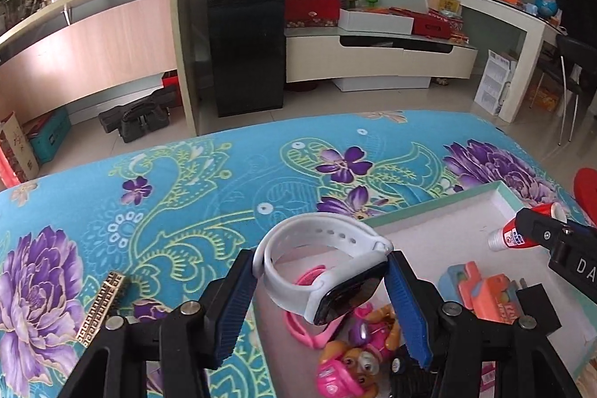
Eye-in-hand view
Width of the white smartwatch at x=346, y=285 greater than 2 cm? yes
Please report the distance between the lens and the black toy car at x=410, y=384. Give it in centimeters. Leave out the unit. 13.2
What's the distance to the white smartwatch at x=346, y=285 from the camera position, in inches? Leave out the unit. 3.9
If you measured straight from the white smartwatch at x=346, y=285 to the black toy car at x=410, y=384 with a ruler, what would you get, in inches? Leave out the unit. 4.2
